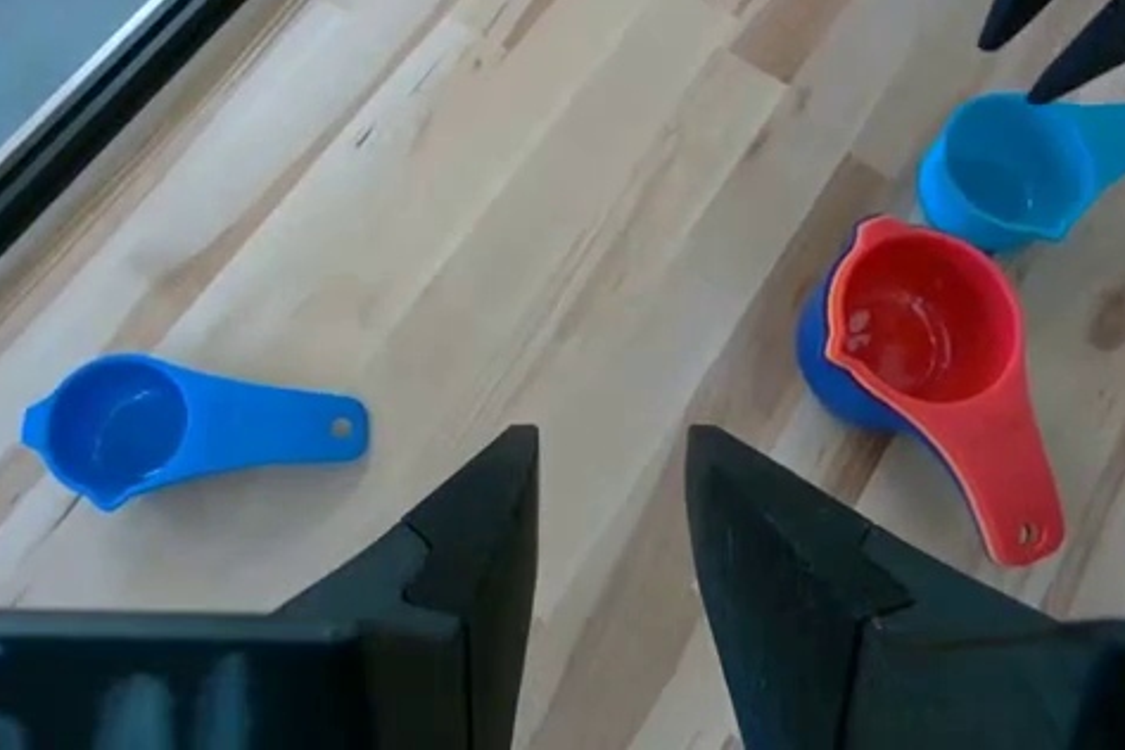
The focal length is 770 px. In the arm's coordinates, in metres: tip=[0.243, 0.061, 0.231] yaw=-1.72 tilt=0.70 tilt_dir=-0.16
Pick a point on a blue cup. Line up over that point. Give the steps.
Blue cup: pixel (145, 426)
Spot straight below the gripper: (575, 561)
Offset right in the image ≈ -0.191 m
Offset up in the image ≈ 0.057 m
Image right, in the arm's axes = (cos(yaw), sin(yaw)) = (cos(-1.72), sin(-1.72)) = (-0.149, -0.989)
Image up, in the arm's axes = (-sin(yaw), cos(yaw)) = (0.989, -0.149)
Move = offset right · image right + offset up · image up = -0.191 · (-0.149, -0.989) + 0.057 · (0.989, -0.149) = (0.085, 0.180) m
Goal = tip + move = (0.243, 0.061) + (0.085, 0.180) = (0.328, 0.241) m
Distance to move = √(0.085² + 0.180²) = 0.199 m
Lined up already (within 0.02 m)? 0.199 ≥ 0.02, so no
